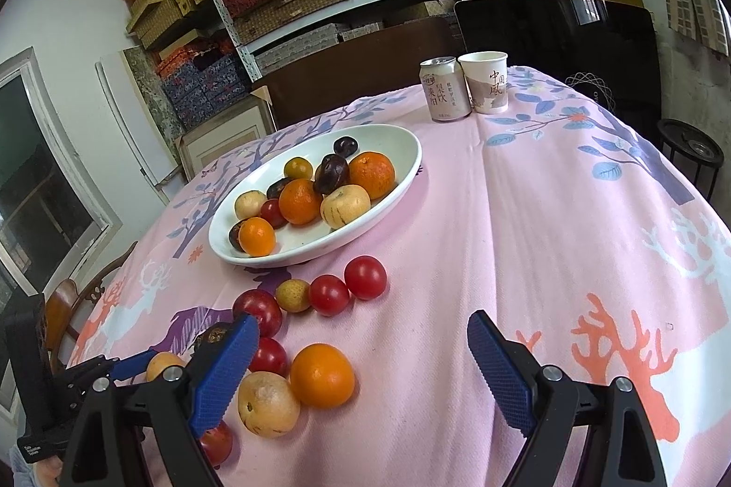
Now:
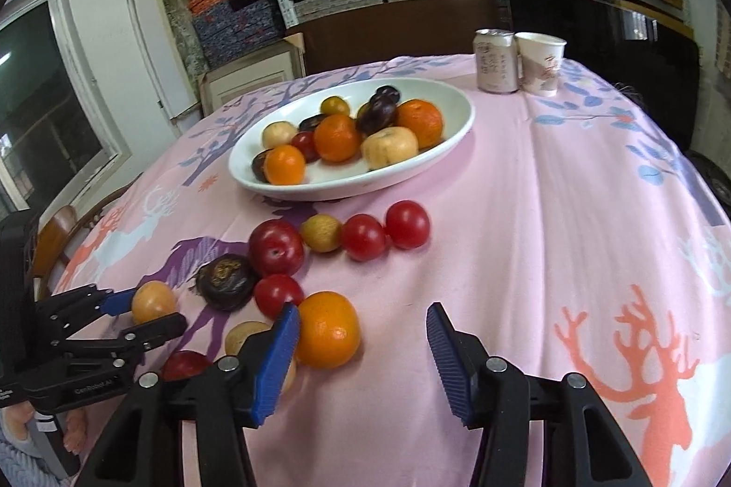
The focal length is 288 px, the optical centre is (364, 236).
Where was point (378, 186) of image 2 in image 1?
[338, 244]
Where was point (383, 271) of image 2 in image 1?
[349, 323]
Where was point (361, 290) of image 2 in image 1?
[333, 342]
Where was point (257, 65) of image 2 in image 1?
[230, 123]
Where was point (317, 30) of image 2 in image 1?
[281, 80]
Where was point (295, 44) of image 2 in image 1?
[262, 97]
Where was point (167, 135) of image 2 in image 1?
[153, 202]
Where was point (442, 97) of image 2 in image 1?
[392, 142]
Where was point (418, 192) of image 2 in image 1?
[377, 243]
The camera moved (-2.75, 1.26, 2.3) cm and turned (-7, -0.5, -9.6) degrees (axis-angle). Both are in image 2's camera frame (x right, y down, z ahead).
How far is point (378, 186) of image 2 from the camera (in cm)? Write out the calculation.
Same point in image 1: (338, 244)
Lens distortion: small
Corrected for the turn = (338, 244) rotated by (7, 0.5, 9.6) degrees = (342, 205)
Parallax in x = 342 - 378 = -36 px
Pixels from centre = 342 - 364 = -22 px
Depth = (focal length · move right - pixels from centre · move ahead) / parallax = (288 · (-2.75) - (-22) · 2.3) / (-36) = (-792 - (-50.6)) / (-36) = -741.4 / (-36) = 20.6 cm
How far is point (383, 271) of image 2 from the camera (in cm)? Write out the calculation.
Same point in image 1: (349, 323)
Lens distortion: small
Corrected for the turn = (349, 323) rotated by (7, 0.5, 9.6) degrees = (341, 283)
Parallax in x = 341 - 383 = -42 px
Pixels from centre = 341 - 364 = -23 px
Depth = (focal length · move right - pixels from centre · move ahead) / parallax = (288 · (-2.75) - (-23) · 2.3) / (-42) = (-792 - (-52.9)) / (-42) = -739.1 / (-42) = 17.6 cm
